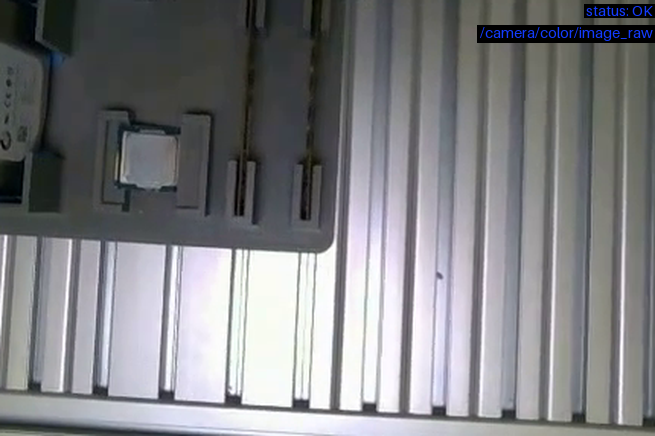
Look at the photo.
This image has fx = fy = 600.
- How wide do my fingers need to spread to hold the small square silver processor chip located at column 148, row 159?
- approximately 3.2 cm
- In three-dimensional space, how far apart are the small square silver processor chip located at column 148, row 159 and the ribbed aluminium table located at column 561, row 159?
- approximately 23.7 cm
